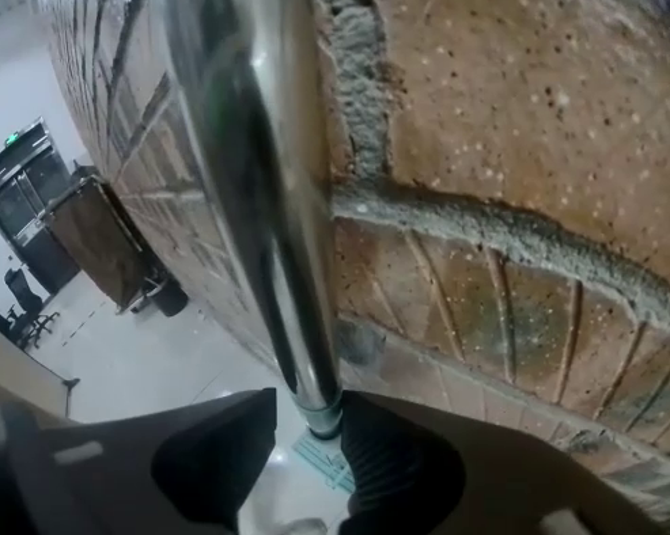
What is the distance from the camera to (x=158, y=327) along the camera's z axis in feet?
3.566

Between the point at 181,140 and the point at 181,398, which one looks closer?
the point at 181,140

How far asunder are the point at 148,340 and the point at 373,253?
1.687m

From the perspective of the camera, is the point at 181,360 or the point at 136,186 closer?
the point at 136,186

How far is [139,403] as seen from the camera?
0.772m

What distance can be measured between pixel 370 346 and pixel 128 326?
1.905 m

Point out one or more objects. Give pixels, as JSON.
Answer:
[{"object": "metal handle", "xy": [261, 196]}]

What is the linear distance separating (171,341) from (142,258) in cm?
67.0

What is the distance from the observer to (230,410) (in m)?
0.059

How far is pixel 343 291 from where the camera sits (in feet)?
0.305

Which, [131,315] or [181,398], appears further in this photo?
[131,315]

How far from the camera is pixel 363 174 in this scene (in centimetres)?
5.3

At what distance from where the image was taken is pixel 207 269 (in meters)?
0.271

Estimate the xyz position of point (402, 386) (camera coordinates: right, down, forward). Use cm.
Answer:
(4.5, 7.5, 11.7)

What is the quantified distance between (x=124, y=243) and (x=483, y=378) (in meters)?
1.756

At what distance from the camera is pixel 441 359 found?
7.9cm

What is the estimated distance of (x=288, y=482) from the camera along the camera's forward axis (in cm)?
51.0

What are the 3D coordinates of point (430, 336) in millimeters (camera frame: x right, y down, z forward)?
(38, 26, 75)
